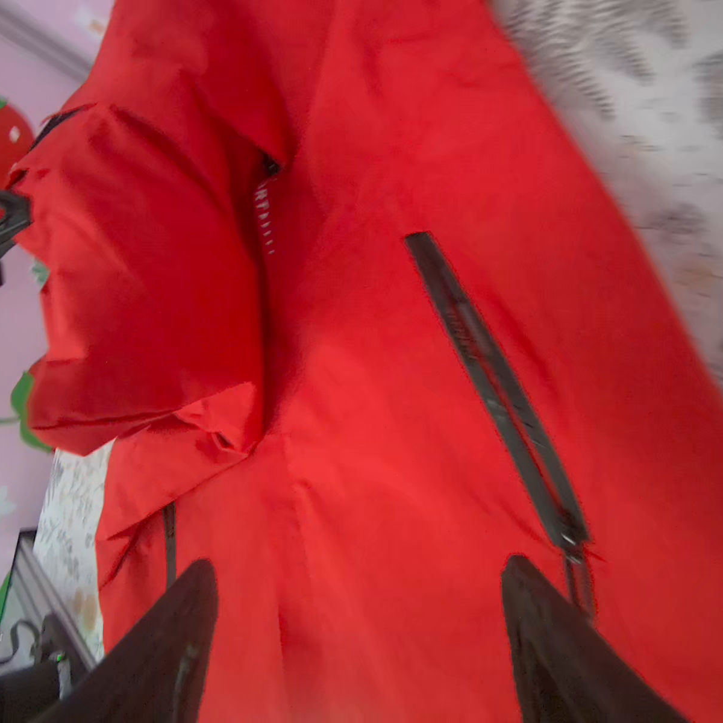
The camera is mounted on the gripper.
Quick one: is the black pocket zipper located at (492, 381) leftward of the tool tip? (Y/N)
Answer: N
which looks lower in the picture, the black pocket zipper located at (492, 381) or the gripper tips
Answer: the gripper tips
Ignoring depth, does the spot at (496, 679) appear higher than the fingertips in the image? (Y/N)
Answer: N
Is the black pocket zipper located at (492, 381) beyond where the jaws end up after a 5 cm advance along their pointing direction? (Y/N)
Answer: Y
